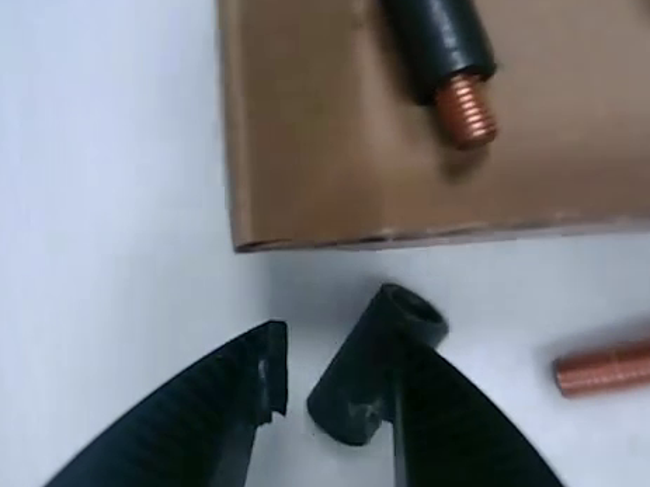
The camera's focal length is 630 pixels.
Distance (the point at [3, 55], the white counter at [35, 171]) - 4.7 centimeters
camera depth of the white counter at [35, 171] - 22.5 centimeters
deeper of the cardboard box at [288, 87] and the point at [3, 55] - The point at [3, 55]
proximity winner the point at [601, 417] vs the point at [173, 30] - The point at [601, 417]
